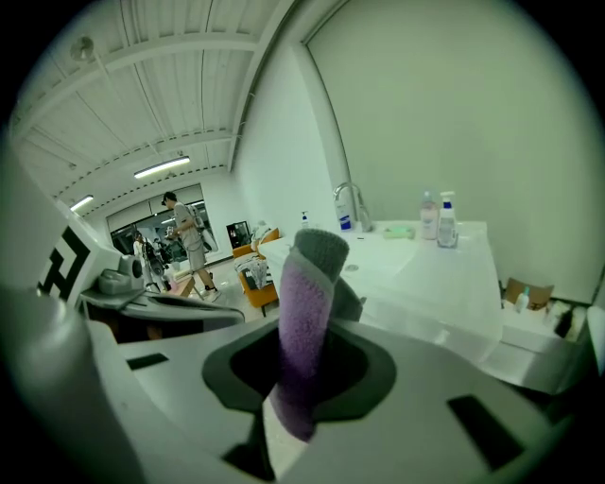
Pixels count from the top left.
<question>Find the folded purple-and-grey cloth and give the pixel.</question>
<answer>(307, 312)</answer>
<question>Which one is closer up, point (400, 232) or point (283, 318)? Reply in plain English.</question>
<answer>That would be point (283, 318).</answer>
